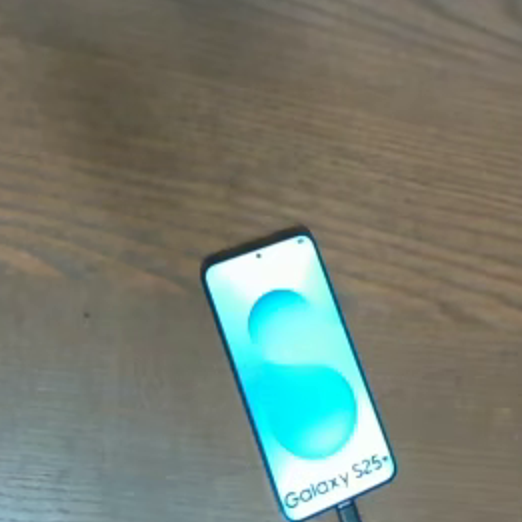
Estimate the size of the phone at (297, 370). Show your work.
True span ≈ 16.2 cm
Edges: (252, 242), (343, 501)
Span in the image = √((343 − 252)² + (501 − 242)²) = 275 px
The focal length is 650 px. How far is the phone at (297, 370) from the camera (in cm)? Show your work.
Distance = focal length × true span ÷ span in the image = 650 × 16.2 ÷ 275 = 38.3 cm
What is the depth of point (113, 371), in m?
0.377
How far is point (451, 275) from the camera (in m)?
0.436
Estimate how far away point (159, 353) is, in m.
0.385
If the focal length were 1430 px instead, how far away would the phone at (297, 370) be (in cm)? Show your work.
Distance = focal length × true span ÷ span in the image = 1430 × 16.2 ÷ 275 = 84.2 cm
